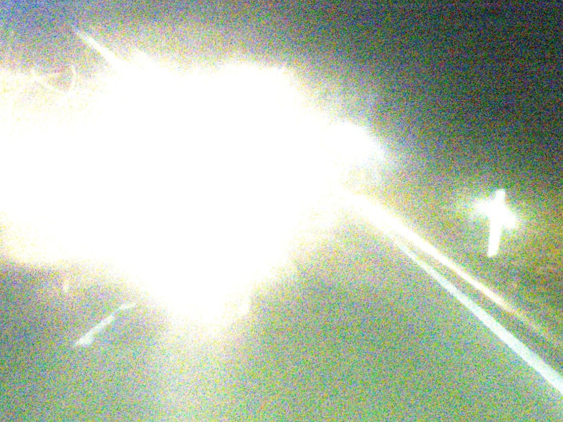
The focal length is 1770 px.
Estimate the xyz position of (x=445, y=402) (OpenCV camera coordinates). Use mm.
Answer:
(1032, 1190, 11125)

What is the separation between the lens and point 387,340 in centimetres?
1475

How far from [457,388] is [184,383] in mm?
1807

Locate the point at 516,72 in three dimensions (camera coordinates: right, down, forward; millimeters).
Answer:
(1977, -1161, 14871)

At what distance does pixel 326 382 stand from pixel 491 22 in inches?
163

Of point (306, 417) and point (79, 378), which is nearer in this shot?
point (306, 417)

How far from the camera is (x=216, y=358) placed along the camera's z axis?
13.3m

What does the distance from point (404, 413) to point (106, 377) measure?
2.53 m

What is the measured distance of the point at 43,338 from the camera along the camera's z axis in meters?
14.9

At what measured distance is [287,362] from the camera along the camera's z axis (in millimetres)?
12772

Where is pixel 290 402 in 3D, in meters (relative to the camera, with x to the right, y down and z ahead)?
(0.05, 1.18, 11.00)

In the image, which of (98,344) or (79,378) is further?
(98,344)

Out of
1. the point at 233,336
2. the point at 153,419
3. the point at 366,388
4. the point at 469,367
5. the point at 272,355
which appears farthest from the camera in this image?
the point at 233,336

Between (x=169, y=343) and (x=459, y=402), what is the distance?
395cm

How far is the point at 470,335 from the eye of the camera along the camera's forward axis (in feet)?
49.6

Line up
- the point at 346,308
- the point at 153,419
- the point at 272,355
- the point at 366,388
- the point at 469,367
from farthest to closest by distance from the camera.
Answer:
1. the point at 346,308
2. the point at 272,355
3. the point at 469,367
4. the point at 366,388
5. the point at 153,419

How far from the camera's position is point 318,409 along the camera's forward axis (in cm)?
1045

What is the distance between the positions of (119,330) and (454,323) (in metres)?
3.04

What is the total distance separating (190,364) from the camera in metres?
13.1

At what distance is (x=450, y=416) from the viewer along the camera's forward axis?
10.4 metres

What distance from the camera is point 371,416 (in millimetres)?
10345

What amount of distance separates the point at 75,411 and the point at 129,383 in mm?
1445

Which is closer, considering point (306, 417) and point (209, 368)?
point (306, 417)
